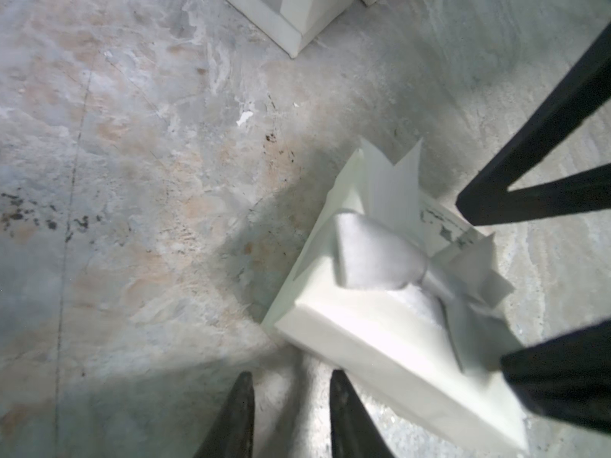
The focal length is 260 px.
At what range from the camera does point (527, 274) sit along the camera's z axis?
166mm

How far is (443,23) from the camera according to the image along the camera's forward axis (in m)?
0.22

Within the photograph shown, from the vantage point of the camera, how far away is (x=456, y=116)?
0.19 m

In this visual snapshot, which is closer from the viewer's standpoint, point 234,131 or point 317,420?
point 317,420

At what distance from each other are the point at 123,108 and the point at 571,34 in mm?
427

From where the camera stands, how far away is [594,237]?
19.8 centimetres

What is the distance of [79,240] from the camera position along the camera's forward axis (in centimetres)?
9.5

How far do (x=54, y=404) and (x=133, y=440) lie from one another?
28 mm

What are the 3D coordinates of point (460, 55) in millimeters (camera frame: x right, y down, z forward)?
(123, -129, 215)

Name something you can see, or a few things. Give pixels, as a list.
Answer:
- white jewelry box (377, 349)

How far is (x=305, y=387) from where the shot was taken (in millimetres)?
106

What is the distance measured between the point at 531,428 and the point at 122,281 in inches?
8.01

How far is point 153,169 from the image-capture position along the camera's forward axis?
112 millimetres

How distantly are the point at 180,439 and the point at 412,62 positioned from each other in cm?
24.5

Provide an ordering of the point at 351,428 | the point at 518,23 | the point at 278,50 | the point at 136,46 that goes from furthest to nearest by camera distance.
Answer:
the point at 518,23, the point at 278,50, the point at 136,46, the point at 351,428

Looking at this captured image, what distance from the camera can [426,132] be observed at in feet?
0.58

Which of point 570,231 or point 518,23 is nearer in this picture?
point 570,231

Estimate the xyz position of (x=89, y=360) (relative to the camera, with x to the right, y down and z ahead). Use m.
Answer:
(-0.077, 0.044, 0.086)
